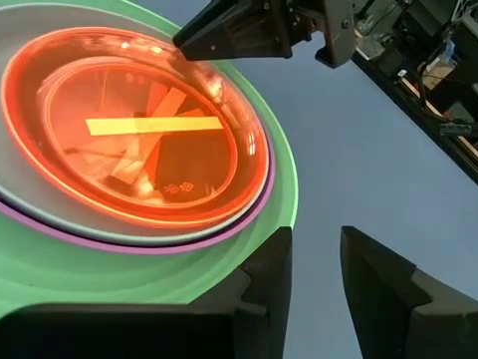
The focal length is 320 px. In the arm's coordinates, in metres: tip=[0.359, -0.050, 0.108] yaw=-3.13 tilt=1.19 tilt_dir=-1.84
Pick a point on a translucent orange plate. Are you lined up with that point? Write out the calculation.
Translucent orange plate: pixel (136, 130)
Where the gripper would land if it went straight down: (213, 313)
Offset right in the image: about -0.067 m
Offset up in the image: about 0.104 m
Image right, in the arm's axes = (cos(yaw), sin(yaw)) = (cos(-3.13), sin(-3.13)) = (-1.000, -0.012)
Image up, in the arm's axes = (-sin(yaw), cos(yaw)) = (0.012, -1.000)
Move = offset right * image right + offset up * image up = -0.067 * (-1.000, -0.012) + 0.104 * (0.012, -1.000) = (0.068, -0.103) m
Target = tip + move = (0.359, -0.050) + (0.068, -0.103) = (0.427, -0.153) m
Length of the move = sqrt(0.068^2 + (-0.103)^2) = 0.123 m
Lined up (within 0.02 m)? 0.123 >= 0.02, so no
